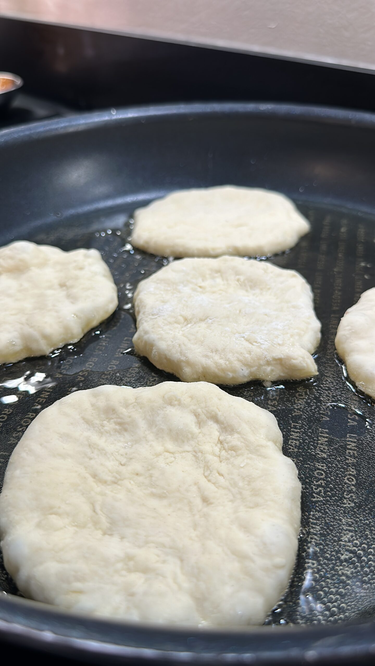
So how long's the pale uncooked dough @ 227,321? Use inches. A rough figure will do. 3
what is distance of the pale uncooked dough @ 227,321 to the camera
Use inches. A rough figure will do. 15
